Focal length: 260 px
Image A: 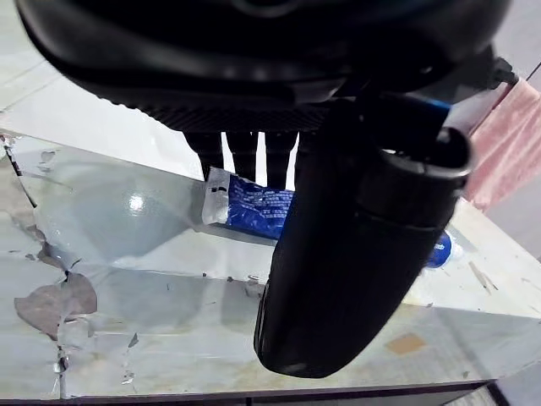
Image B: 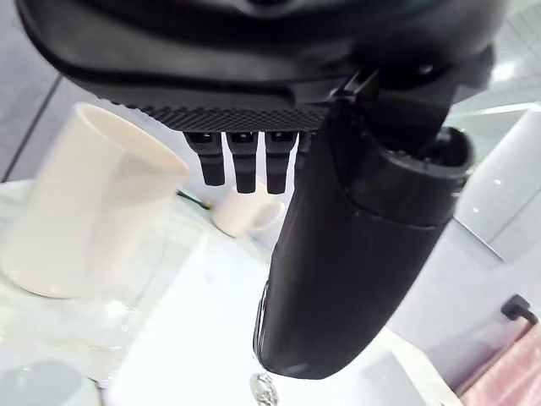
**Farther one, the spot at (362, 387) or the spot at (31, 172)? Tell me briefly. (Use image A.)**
Looks like the spot at (362, 387).

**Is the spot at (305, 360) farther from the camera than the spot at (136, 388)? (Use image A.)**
no

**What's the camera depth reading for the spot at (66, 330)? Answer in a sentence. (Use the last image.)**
That's 6.4 in.

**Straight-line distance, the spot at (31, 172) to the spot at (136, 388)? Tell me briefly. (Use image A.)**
Roughly 5.8 in in a straight line.

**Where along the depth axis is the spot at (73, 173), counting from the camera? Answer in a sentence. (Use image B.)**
The camera is 5.7 in from the spot at (73, 173).

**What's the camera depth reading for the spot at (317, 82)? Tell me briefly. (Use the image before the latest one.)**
2.0 in from the camera.

